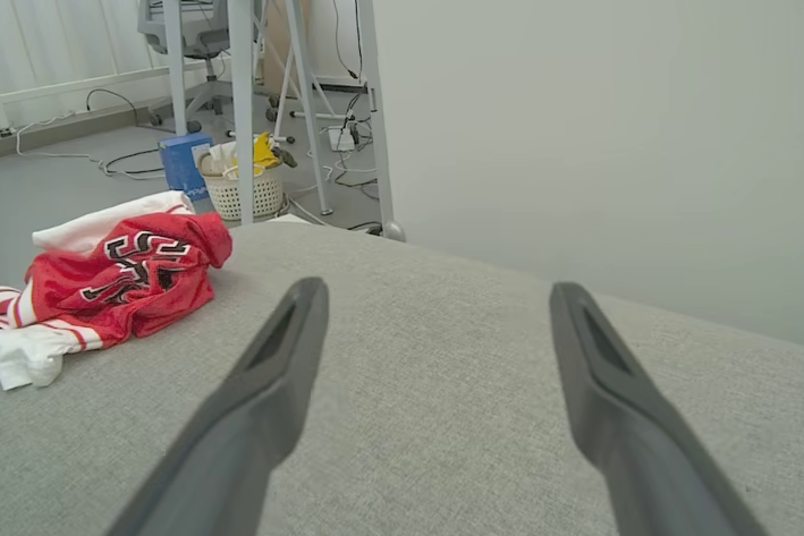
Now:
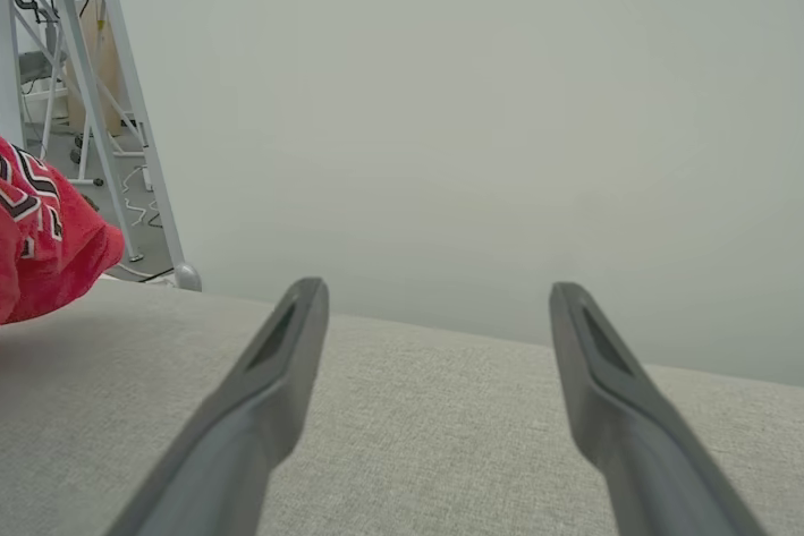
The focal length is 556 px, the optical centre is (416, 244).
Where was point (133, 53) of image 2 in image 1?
[372, 22]
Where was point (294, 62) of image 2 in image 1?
[535, 34]
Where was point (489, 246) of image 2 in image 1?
[725, 235]
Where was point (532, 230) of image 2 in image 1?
[781, 223]
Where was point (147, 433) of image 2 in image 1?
[438, 374]
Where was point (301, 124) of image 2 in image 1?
[532, 96]
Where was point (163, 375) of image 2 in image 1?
[436, 324]
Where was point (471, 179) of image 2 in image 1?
[716, 164]
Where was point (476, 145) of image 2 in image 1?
[730, 128]
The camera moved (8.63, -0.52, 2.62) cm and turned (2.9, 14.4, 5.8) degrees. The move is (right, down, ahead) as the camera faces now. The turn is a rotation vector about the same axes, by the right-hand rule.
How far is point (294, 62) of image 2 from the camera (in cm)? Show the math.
Same point in image 1: (535, 34)
Lens distortion: small
Corrected for the turn = (535, 34) rotated by (-2.9, -14.4, -5.8) degrees = (373, 65)
Disparity in x = 373 - 294 = 79 px
Pixels from centre = 373 - 416 = -43 px
Depth = (focal length · move right - pixels from centre · move ahead) / disparity = (556 · 8.63 - (-43) · 2.62) / 79 = (4798.28 - (-112.66)) / 79 = 4910.94 / 79 = 62.2 cm
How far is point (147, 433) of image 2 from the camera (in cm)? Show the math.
Same point in image 1: (438, 374)
Lens distortion: small
Corrected for the turn = (438, 374) rotated by (-2.9, -14.4, -5.8) degrees = (311, 411)
Disparity in x = 311 - 147 = 164 px
Pixels from centre = 311 - 416 = -105 px
Depth = (focal length · move right - pixels from centre · move ahead) / disparity = (556 · 8.63 - (-105) · 2.62) / 164 = (4798.28 - (-275.1)) / 164 = 5073.38 / 164 = 30.9 cm
